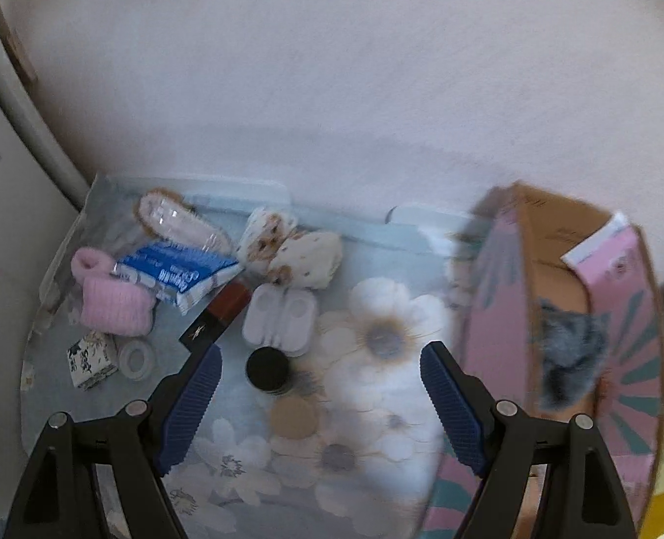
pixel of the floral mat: x=367, y=451
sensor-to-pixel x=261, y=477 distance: 0.185 meters
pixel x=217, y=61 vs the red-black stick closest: pixel x=217, y=61
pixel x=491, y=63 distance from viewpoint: 0.133 meters
